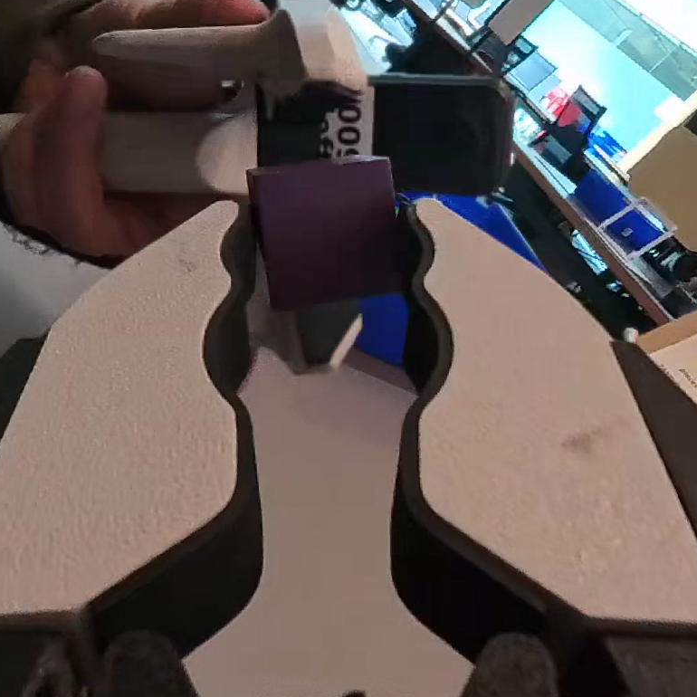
- For this image, determine the depth of the point at [128, 622].
[1] 0.640 metres
[2] 0.144 metres
[3] 0.068 metres
[4] 0.303 metres
- 3
- What's the z-distance of the purple cube at [329, 248] from the camera?
[1] 0.129 metres
[2] 0.058 metres
[3] 0.086 metres
- 1
- What's the camera's distance to the point at [90, 151]?
[1] 0.209 metres
[2] 0.430 metres
[3] 0.102 metres
- 1
- From where this photo was taken, how far away is the point at [520, 692]?
[1] 0.062 metres
[2] 0.007 metres
[3] 0.014 metres
[4] 0.029 metres
- 1
